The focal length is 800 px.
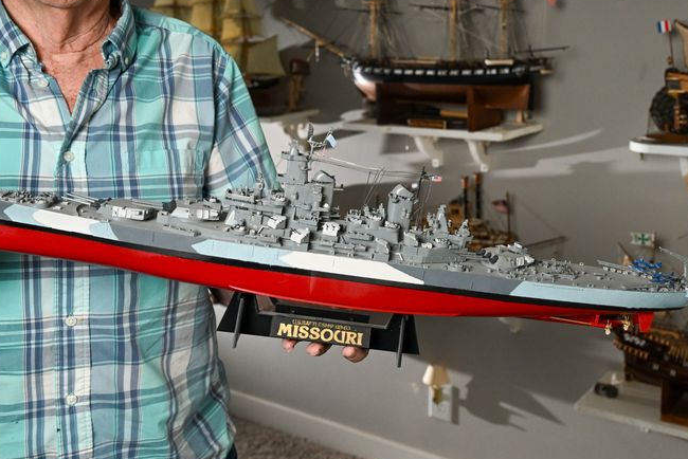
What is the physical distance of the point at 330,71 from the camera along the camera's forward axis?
400cm

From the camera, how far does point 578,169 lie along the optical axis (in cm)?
331

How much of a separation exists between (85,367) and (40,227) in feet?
0.99

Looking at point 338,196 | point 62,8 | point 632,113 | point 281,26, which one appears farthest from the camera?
point 281,26

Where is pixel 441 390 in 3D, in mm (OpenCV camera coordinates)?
(493, 801, 4035)

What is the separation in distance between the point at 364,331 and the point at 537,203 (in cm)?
195

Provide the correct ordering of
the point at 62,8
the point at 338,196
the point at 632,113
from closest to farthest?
1. the point at 62,8
2. the point at 338,196
3. the point at 632,113

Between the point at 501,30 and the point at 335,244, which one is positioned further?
the point at 501,30

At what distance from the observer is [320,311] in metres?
1.81

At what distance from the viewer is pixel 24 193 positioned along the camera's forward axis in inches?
66.6

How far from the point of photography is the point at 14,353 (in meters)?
1.67

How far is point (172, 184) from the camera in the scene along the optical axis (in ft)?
6.03

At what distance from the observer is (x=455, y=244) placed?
6.47 ft

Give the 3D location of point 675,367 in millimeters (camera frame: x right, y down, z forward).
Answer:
(1248, 519, 2971)

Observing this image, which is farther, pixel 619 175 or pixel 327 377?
pixel 327 377

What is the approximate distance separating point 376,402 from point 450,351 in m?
0.57

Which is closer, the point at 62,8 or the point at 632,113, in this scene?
the point at 62,8

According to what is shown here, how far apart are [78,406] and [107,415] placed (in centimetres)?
6

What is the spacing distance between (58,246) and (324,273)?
57cm

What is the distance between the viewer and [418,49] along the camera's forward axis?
11.9ft

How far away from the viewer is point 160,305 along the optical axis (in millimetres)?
1816

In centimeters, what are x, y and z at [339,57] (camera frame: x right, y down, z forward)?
(-2, -85, 392)

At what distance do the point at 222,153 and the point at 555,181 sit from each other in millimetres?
1878
